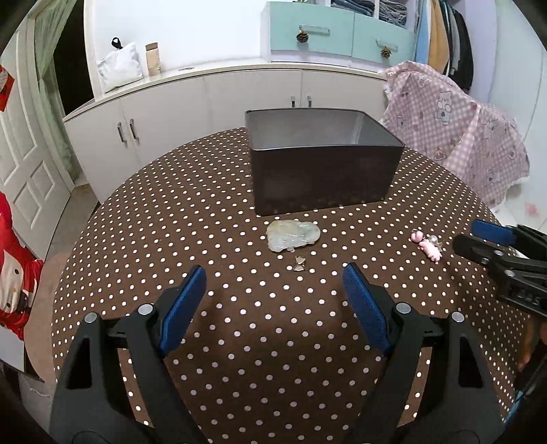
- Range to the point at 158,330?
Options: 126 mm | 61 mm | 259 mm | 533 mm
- 61 mm
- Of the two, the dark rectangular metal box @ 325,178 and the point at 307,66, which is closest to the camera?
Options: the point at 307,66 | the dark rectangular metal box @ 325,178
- the dark rectangular metal box @ 325,178
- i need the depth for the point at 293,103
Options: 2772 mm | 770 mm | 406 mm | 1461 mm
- 770 mm
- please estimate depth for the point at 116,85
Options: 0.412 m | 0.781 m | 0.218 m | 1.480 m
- 0.781 m
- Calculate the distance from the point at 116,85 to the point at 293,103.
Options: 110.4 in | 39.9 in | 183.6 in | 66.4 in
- 39.9 in
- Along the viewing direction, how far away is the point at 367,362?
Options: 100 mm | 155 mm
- 100 mm
